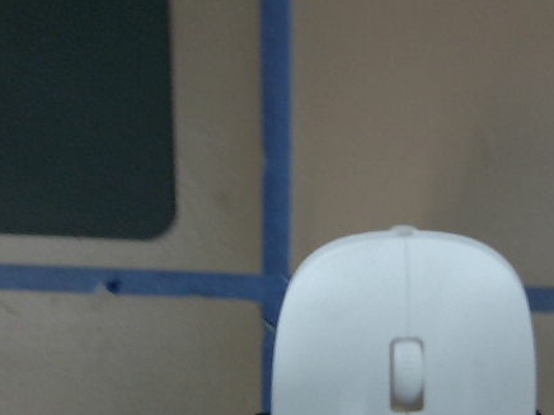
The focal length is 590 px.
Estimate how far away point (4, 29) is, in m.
0.188
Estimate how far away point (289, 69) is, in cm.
19.9
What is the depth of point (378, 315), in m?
0.136
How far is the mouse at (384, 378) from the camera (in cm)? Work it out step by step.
Real size ≈ 6.0 cm
Edge pixels: (272, 378), (535, 378)
Size in pixels = 535 - 272 = 263 px
Depth = focal length · real size / size in pixels = 590 · 6.0 / 263 = 13.5 cm
